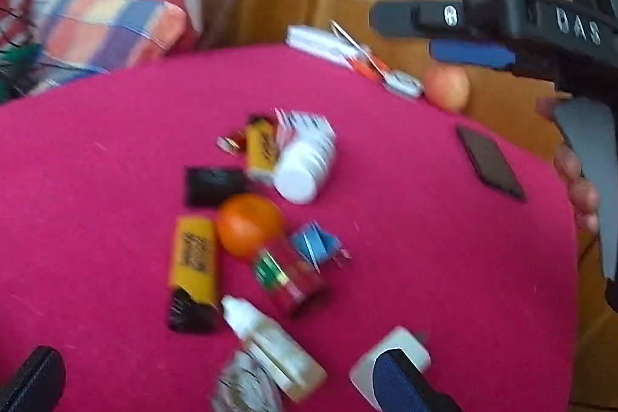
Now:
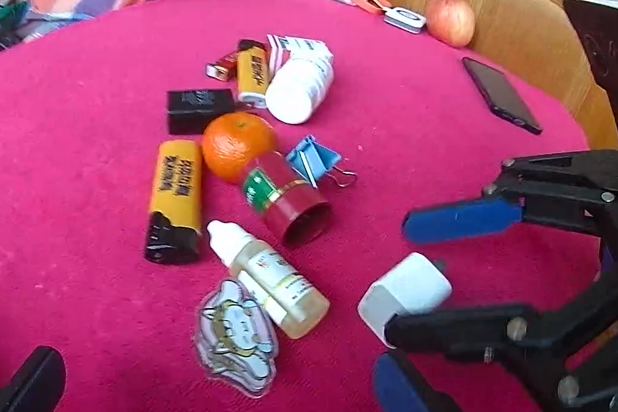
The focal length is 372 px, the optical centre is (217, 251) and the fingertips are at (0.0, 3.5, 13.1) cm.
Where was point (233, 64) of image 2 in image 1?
[243, 138]
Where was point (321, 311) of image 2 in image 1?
[319, 380]
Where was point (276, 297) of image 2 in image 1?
[281, 367]
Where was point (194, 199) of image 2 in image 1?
[210, 275]
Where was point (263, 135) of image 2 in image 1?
[273, 218]
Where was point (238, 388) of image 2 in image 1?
out of view
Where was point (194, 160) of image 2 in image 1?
[210, 238]
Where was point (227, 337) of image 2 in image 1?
[240, 399]
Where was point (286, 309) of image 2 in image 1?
[290, 378]
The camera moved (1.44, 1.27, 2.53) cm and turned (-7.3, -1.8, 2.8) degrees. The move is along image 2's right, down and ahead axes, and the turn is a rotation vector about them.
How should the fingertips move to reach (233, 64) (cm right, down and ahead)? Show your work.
In image 1: (243, 138)
Lens distortion: too large to triangulate
Depth by eye: about 27.8 cm
Right of the camera: about 1.4 cm
Down from the camera: about -15.4 cm
Offset = (right, down, depth) - fingertips = (1.4, -15.4, 27.8) - (0.0, 3.5, 13.1) = (1.4, -18.9, 14.7) cm
Between the fingers? no
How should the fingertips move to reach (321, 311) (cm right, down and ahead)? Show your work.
In image 1: (319, 380)
Lens distortion: too large to triangulate
Depth by eye: about 13.6 cm
Right of the camera: about 4.0 cm
Down from the camera: about 2.3 cm
Offset = (right, down, depth) - fingertips = (4.0, 2.3, 13.6) - (0.0, 3.5, 13.1) = (4.0, -1.2, 0.5) cm
Between the fingers? maybe
